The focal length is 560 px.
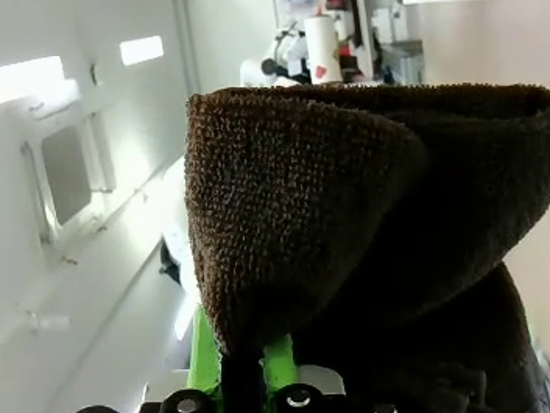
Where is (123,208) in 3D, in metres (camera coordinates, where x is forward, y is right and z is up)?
(4.013, -1.090, -0.018)

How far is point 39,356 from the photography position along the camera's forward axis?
8.821 ft

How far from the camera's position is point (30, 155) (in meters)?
2.824

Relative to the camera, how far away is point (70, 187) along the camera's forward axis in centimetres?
324.8

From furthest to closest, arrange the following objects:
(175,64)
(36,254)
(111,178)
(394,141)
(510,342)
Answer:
(175,64) > (111,178) > (36,254) > (510,342) > (394,141)

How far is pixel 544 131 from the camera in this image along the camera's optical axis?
0.400ft

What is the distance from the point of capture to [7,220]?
2.560 metres

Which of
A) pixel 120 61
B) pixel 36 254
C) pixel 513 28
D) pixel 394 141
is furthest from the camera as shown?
pixel 120 61

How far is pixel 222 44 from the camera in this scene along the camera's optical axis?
5766 millimetres

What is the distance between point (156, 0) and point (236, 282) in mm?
5535

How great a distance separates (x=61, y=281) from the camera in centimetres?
302.1

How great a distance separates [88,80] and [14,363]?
1961 mm

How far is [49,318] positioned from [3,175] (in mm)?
792

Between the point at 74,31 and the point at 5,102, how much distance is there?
1.042m

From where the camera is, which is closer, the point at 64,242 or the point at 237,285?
the point at 237,285

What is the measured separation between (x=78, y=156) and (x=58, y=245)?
656 millimetres

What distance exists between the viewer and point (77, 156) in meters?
3.368

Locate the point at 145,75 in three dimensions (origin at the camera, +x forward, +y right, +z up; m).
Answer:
(4.707, -1.105, 1.123)

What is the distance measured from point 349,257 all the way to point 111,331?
3.747 m

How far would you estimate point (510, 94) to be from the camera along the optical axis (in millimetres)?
129

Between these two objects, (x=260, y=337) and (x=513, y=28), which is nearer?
(x=260, y=337)

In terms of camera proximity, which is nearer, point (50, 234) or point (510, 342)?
point (510, 342)

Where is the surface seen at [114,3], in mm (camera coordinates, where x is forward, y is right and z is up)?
(4156, -1251, 1595)
